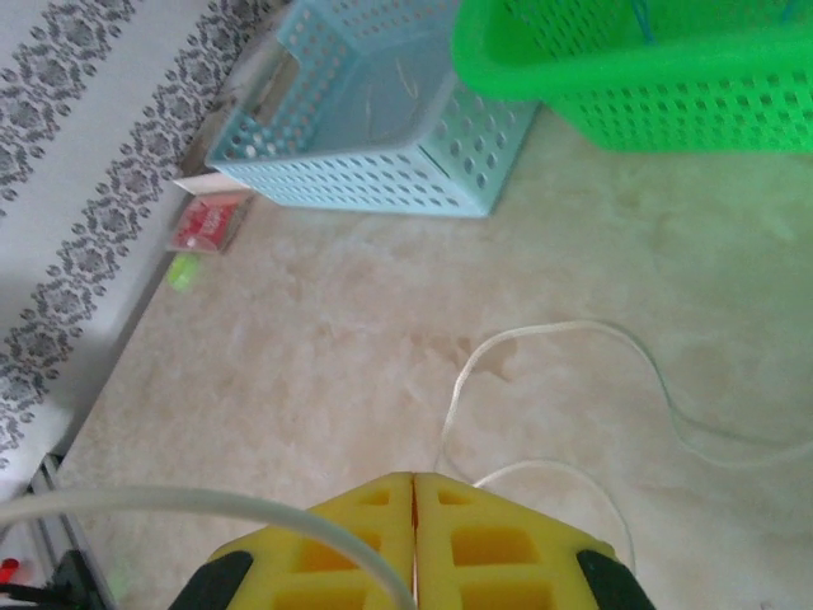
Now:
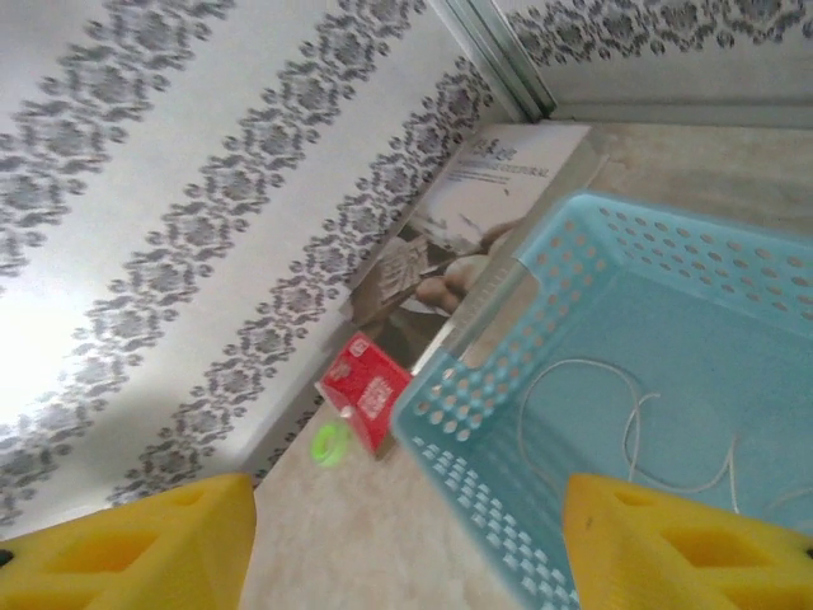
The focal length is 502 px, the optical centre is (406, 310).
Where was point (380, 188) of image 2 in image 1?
[188, 79]
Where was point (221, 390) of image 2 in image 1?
[77, 269]
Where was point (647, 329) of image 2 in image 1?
[376, 74]
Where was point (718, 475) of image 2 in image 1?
[414, 112]
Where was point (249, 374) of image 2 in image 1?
[102, 252]
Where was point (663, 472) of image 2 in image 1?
[389, 130]
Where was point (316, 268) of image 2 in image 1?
[145, 151]
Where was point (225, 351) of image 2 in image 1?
[73, 230]
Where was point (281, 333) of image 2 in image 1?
[125, 212]
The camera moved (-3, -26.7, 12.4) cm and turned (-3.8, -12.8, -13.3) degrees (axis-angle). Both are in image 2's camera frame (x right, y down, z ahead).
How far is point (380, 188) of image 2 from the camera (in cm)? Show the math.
Same point in image 1: (188, 79)
Lens distortion: small
Corrected for the turn = (188, 79) rotated by (3.8, 12.8, 13.3) degrees = (365, 21)
Disparity in y = 21 - 188 = -167 px
Pixels from centre = 21 - 310 = -289 px
Depth = (focal length * move down - pixels from centre * move ahead) / disparity = (502 * (-26.7) - (-289) * 12.4) / (-167) = (-13403.4 - (-3583.6)) / (-167) = -9819.8 / (-167) = 58.8 cm
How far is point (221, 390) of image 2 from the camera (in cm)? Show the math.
Same point in image 1: (77, 269)
Lens distortion: small
Corrected for the turn = (77, 269) rotated by (3.8, 12.8, 13.3) degrees = (235, 186)
Disparity in y = 186 - 390 = -204 px
Pixels from centre = 186 - 310 = -124 px
Depth = (focal length * move down - pixels from centre * move ahead) / disparity = (502 * (-26.7) - (-124) * 12.4) / (-204) = (-13403.4 - (-1537.6)) / (-204) = -11865.8 / (-204) = 58.2 cm
